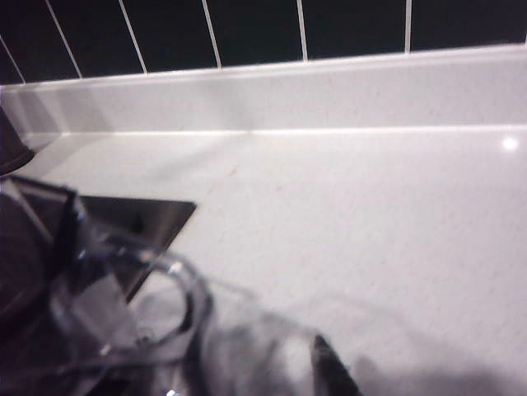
> Q: how far are the fingertips from the mug at [123, 306]?
A: 6.7 centimeters
B: 3.7 centimeters
C: 12.2 centimeters
C
